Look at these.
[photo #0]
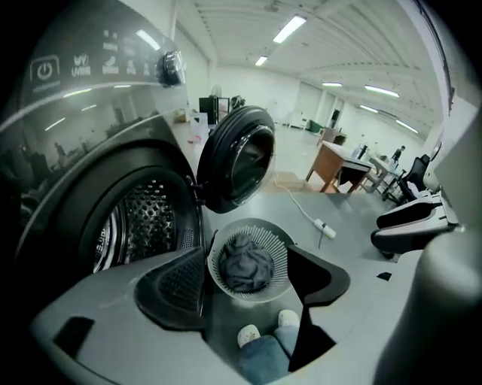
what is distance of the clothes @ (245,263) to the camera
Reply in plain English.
The camera is separated from the clothes @ (245,263) by 18.6in.

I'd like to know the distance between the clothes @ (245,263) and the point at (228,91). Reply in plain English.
The direct distance between the clothes @ (245,263) and the point at (228,91) works out to 234.5in.

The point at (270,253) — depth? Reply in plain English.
The z-distance from the camera to the point at (270,253) is 23.5in.

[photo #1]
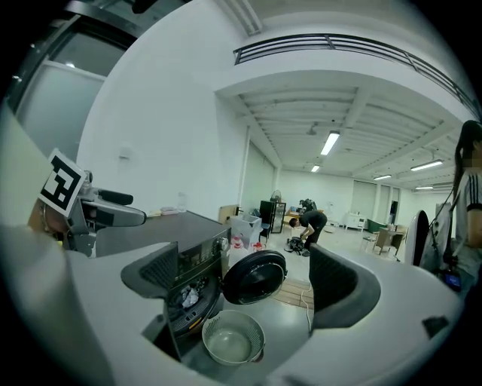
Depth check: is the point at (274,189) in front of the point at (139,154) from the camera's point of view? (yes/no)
No.

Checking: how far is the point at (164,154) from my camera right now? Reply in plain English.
The camera depth at the point at (164,154) is 36.8in.

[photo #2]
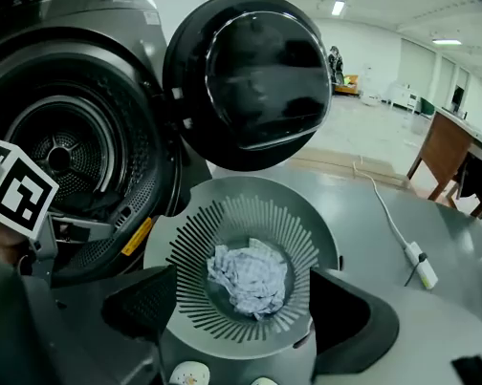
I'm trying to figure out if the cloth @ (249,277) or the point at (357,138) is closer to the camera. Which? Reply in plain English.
In this photo, of the cloth @ (249,277) and the point at (357,138), the one closer to the camera is the cloth @ (249,277).

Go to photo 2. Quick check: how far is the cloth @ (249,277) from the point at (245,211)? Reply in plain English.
The distance separating the cloth @ (249,277) and the point at (245,211) is roughly 7.5in.

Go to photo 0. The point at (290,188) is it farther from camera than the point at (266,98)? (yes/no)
No.

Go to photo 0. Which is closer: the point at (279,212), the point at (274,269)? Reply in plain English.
Between the point at (279,212) and the point at (274,269), the one more in the foreground is the point at (274,269).

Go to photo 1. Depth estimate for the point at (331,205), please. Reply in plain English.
From the lens, the point at (331,205) is about 185.3in away.

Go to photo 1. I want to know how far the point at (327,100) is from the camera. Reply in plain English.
Relative to the camera, the point at (327,100) sits at a depth of 48.2in.

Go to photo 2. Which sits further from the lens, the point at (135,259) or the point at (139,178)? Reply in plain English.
Measured from the camera, the farther of the point at (139,178) and the point at (135,259) is the point at (139,178).

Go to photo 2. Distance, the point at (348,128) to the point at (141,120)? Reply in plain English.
The 3D distance between the point at (348,128) and the point at (141,120) comes to 98.9in.

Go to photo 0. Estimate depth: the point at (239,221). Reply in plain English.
The camera is separated from the point at (239,221) by 19.3in.

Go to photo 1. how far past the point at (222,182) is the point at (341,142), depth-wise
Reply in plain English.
The difference in camera distance, the point at (341,142) minus the point at (222,182), is 16.7in.

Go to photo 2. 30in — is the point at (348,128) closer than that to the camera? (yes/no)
No.

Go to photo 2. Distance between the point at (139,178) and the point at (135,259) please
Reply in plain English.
The segment joining the point at (139,178) and the point at (135,259) has a length of 7.8in.

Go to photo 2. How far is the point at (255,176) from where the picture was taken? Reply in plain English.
The point at (255,176) sits 12.8in from the camera.

